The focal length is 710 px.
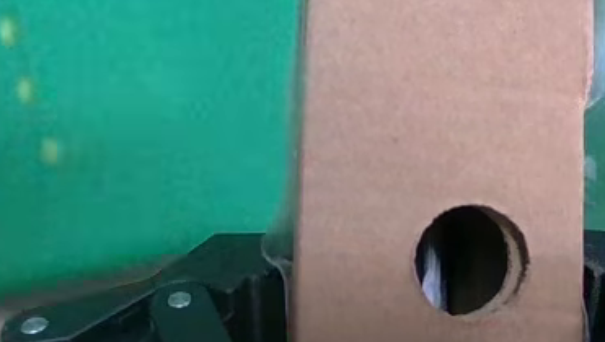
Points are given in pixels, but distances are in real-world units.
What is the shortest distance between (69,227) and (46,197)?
0.029m

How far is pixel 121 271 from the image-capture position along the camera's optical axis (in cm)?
59.3

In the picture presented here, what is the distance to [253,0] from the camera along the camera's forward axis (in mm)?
646

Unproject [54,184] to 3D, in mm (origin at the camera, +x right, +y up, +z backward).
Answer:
(-194, -11, -592)

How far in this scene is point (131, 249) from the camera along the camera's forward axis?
600 mm

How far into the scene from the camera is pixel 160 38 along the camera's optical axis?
625 mm

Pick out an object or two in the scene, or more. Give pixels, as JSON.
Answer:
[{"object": "cardboard box", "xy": [444, 111]}]

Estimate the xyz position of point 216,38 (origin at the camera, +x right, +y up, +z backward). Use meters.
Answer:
(-0.073, 0.115, -0.635)

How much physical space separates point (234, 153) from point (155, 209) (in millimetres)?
80

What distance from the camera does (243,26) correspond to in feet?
2.102

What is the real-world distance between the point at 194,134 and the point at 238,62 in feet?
0.245

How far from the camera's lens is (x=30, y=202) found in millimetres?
587

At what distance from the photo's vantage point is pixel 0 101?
1.939ft

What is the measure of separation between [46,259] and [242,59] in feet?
0.754

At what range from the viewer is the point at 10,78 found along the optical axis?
1.951ft
